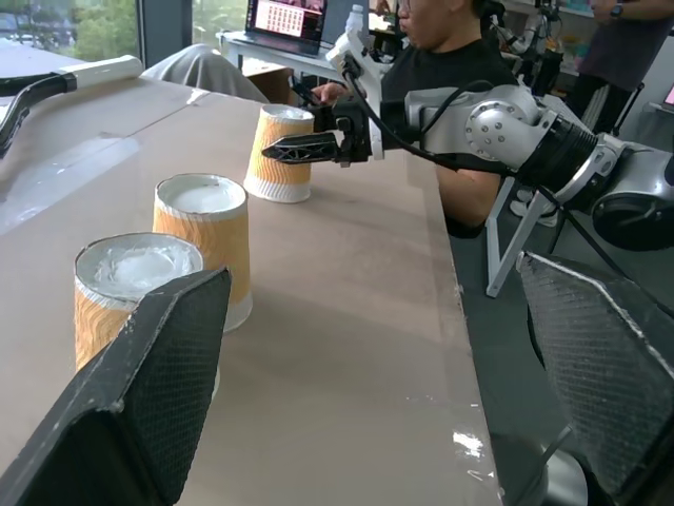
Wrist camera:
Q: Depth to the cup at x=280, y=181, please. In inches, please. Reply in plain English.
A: That's 17.6 inches.
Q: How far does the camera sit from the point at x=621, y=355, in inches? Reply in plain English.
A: It's 2.6 inches away.
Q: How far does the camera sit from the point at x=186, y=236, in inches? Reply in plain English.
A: It's about 10.1 inches away.
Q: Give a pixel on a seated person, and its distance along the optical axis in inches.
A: x=452, y=63, 34.4 inches
